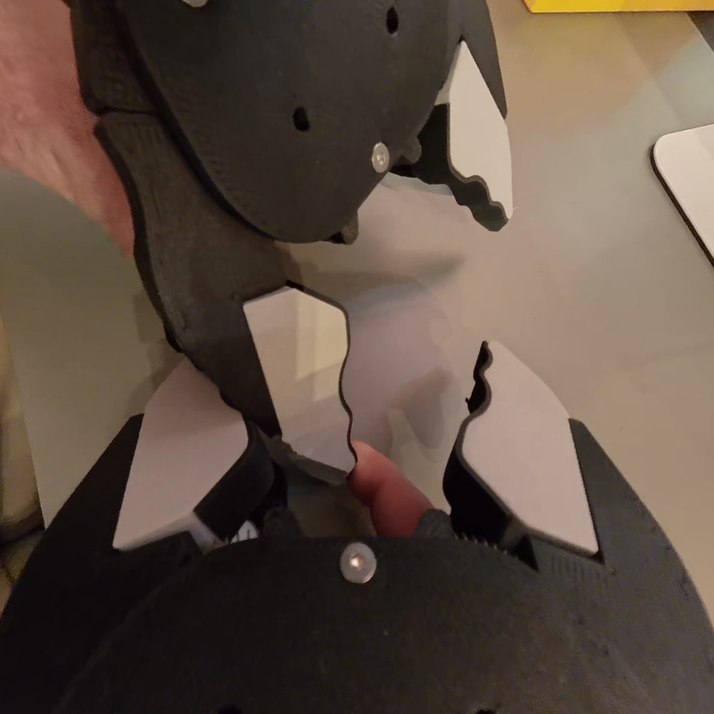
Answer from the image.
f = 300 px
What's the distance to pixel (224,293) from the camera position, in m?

Approx. 0.061 metres.

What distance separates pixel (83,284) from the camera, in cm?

Approx. 13.2 centimetres.

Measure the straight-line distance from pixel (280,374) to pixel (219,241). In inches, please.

Approx. 1.3 inches.

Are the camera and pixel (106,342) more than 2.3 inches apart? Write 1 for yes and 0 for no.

1

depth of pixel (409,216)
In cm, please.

Approx. 17.5 centimetres.

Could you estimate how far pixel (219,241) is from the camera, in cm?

Approx. 5.7 centimetres.

